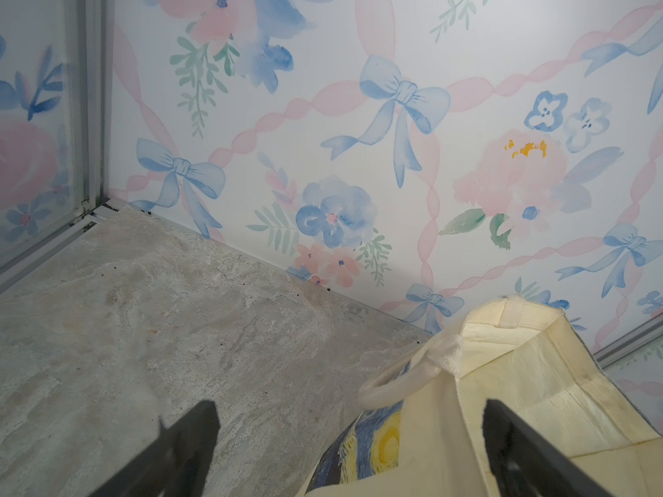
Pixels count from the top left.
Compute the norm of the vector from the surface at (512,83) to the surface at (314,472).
Approx. 54.7 cm.

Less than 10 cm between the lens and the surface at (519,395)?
No.

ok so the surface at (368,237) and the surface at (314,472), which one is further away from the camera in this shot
The surface at (368,237).

